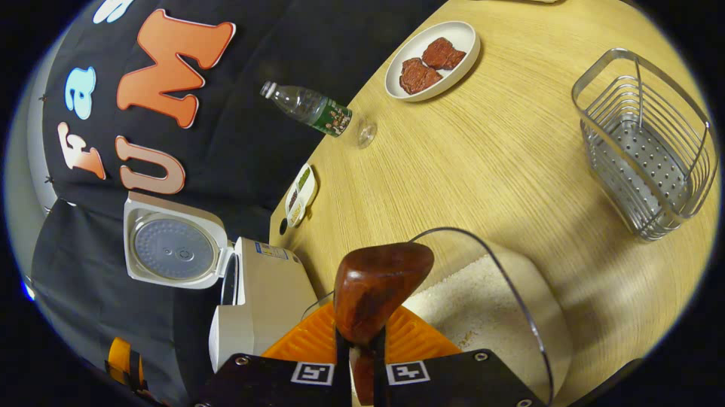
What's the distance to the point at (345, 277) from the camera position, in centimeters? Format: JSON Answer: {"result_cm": 8.3}
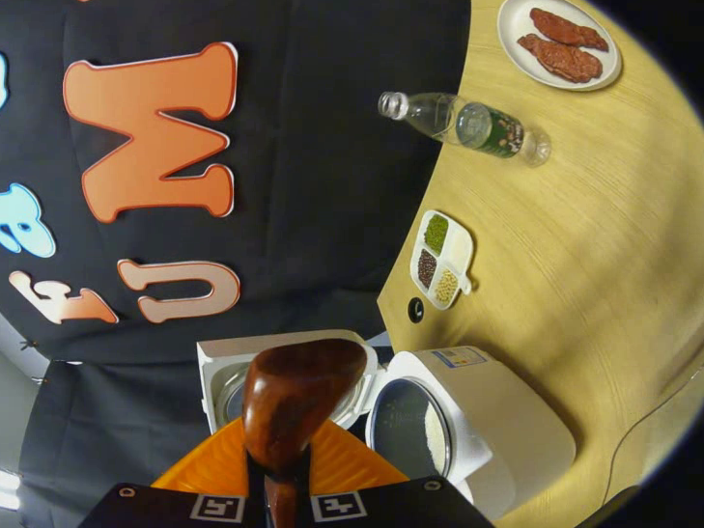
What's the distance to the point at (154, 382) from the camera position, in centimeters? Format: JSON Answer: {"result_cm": 81.3}
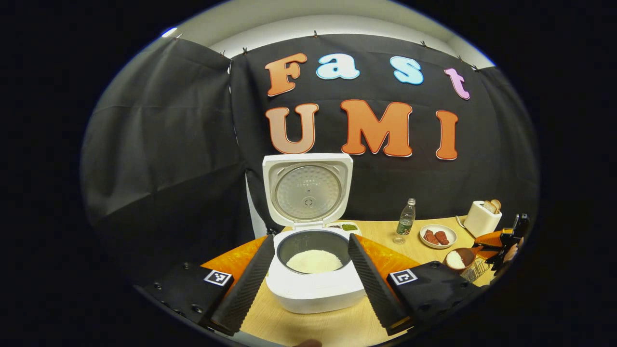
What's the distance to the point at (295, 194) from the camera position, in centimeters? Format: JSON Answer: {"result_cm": 42.8}
